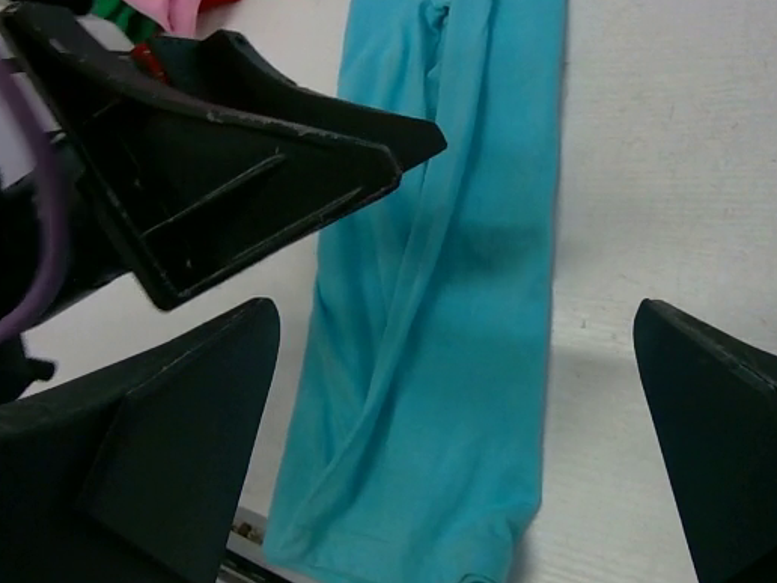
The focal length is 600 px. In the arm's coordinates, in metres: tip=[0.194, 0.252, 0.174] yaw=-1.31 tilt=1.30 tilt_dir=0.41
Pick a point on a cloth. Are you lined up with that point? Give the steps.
Cloth: pixel (407, 487)
Spot straight below the gripper: (620, 387)
Offset right in the picture ≈ -0.117 m
Offset up in the picture ≈ -0.046 m
Picture right, in the arm's axes = (cos(yaw), sin(yaw)) = (cos(-1.31), sin(-1.31)) = (0.258, -0.966)
Picture up, in the arm's axes = (-sin(yaw), cos(yaw)) = (0.966, 0.258)
Move = offset right × picture right + offset up × picture up = -0.117 × (0.258, -0.966) + (-0.046) × (0.966, 0.258) = (-0.075, 0.101) m
Goal = tip + move = (0.194, 0.252) + (-0.075, 0.101) = (0.119, 0.353) m
Length of the move = √((-0.075)² + 0.101²) = 0.126 m
Lined up (within 0.02 m)? 0.126 ≥ 0.02, so no
